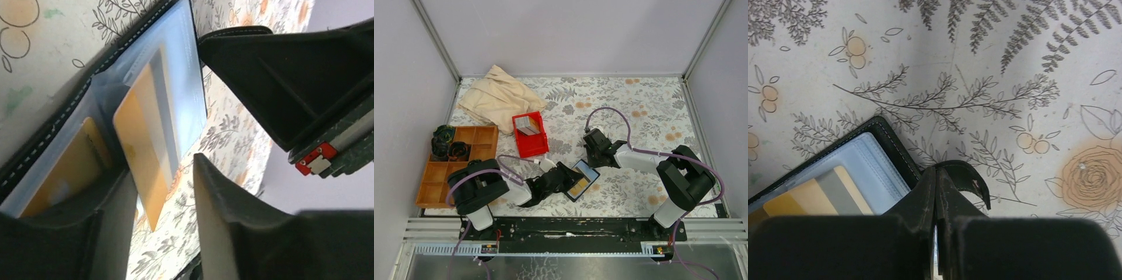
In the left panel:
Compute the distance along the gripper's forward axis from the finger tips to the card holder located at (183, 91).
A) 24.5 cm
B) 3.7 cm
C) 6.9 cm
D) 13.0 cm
B
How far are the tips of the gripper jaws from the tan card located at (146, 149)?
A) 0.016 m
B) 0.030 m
A
